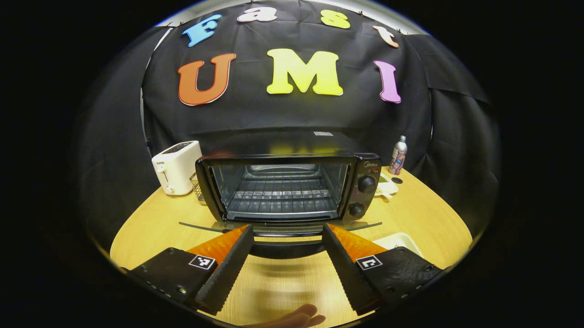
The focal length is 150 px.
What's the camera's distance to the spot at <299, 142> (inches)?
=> around 11.4 in
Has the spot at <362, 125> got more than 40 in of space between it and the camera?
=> no
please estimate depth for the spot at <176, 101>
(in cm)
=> around 46.0 cm
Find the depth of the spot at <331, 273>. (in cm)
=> around 17.6 cm
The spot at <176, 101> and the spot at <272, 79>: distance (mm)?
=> around 466 mm
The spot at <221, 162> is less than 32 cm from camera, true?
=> yes
